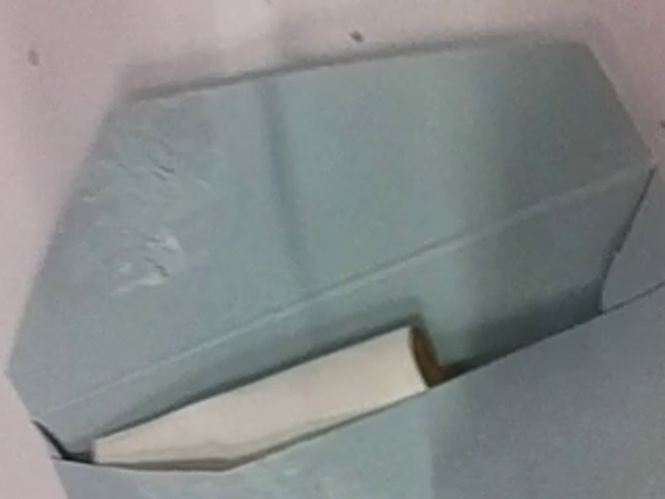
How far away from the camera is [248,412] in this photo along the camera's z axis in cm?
15.5

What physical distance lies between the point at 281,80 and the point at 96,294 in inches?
3.75

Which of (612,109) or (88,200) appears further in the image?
(88,200)

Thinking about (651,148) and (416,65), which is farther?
(416,65)

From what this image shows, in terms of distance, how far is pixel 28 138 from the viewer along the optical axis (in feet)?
0.698

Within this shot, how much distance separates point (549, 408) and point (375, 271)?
1.54 inches

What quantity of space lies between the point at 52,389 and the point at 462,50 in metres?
0.187

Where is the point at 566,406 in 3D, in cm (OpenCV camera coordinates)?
(3.6, 2.4, 10.4)

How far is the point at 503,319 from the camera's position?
11.0 cm

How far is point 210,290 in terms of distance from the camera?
159 millimetres

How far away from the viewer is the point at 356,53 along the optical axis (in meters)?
0.121

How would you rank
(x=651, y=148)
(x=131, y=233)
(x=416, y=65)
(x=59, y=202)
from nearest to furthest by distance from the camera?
(x=651, y=148), (x=416, y=65), (x=131, y=233), (x=59, y=202)

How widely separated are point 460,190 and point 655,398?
0.044 m

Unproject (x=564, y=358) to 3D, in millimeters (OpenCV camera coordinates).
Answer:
(35, 16, 103)

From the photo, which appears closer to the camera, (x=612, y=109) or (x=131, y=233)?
(x=612, y=109)

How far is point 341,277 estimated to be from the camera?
13.2 centimetres

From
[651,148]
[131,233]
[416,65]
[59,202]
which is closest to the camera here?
[651,148]

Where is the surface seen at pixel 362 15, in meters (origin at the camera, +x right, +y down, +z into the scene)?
(0.005, -0.040, 0.119)

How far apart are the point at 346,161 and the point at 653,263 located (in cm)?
5.7

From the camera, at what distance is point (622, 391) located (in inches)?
3.83

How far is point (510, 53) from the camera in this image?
0.102 metres

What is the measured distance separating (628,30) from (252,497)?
0.129 meters

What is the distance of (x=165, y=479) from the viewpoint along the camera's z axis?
0.188m
